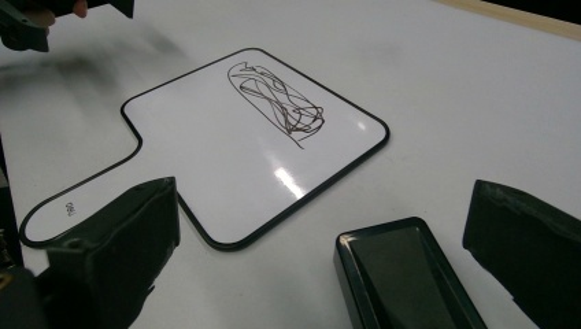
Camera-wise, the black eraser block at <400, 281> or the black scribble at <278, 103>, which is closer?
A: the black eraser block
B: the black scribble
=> A
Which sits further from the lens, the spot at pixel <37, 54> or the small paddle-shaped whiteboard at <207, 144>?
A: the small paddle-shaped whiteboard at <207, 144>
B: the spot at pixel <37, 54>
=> B
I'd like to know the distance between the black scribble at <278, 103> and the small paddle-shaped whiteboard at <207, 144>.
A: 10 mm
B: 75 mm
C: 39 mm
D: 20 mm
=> B
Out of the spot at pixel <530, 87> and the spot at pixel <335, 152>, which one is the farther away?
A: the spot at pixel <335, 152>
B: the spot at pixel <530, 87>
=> B
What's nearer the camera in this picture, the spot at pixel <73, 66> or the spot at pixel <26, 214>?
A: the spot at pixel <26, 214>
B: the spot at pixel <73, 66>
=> A
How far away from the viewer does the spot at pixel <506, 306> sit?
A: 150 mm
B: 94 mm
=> A
